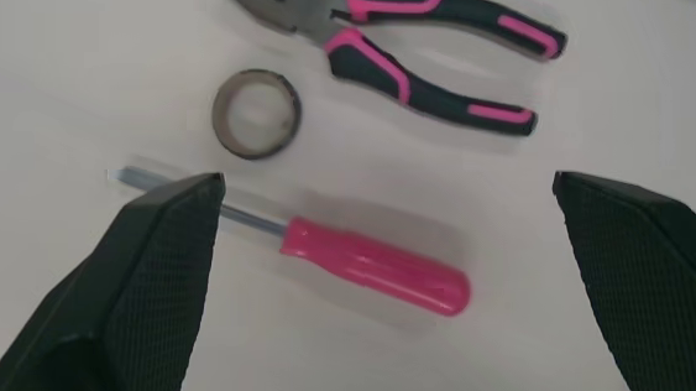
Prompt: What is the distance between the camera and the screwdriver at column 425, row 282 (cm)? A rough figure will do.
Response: Roughly 20cm from the viewpoint.

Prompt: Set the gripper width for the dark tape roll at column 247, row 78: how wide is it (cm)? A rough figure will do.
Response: It measures about 4cm.

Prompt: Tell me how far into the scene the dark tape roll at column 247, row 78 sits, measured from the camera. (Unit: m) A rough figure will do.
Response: It's about 0.22m away.

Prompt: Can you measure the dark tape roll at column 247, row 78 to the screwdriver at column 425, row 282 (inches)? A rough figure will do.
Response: Around 5in.

